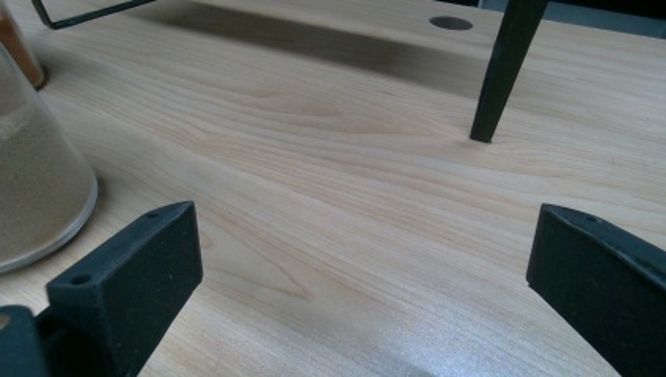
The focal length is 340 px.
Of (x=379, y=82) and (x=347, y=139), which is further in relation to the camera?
(x=379, y=82)

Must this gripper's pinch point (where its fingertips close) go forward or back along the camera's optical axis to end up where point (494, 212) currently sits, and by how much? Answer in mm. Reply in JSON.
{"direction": "forward", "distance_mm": 20}

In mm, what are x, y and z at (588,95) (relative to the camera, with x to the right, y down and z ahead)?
(154, -56, 204)

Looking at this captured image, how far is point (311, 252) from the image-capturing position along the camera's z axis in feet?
0.378

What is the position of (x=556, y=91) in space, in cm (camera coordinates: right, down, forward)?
(13.7, -5.9, 20.6)

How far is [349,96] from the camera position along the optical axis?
193 millimetres

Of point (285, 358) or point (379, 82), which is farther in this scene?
point (379, 82)

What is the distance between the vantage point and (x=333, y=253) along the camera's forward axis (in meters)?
0.116

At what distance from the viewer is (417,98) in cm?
19.4

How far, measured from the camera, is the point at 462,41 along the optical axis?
0.259 metres

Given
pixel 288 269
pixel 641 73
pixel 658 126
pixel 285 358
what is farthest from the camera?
pixel 641 73

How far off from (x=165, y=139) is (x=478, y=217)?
0.456 ft

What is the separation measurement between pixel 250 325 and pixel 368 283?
38mm

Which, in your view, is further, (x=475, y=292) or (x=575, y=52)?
(x=575, y=52)

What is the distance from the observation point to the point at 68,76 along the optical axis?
0.192 metres

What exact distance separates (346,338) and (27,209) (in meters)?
0.098

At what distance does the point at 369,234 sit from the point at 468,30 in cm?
23.2

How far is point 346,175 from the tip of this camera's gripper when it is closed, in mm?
34

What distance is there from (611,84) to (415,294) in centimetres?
21.1

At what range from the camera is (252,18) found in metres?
0.281

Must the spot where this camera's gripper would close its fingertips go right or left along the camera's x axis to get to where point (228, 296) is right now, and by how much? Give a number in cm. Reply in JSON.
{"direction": "left", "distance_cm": 4.0}

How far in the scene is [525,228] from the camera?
0.128m

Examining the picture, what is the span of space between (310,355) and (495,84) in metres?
0.127

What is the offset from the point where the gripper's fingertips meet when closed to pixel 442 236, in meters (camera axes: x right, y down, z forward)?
(0.031, 0.011, 0.011)

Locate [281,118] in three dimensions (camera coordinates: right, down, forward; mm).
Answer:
(-26, -35, 174)

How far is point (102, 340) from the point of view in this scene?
3.9cm

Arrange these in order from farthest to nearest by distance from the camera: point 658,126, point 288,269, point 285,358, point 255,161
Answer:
1. point 658,126
2. point 255,161
3. point 288,269
4. point 285,358
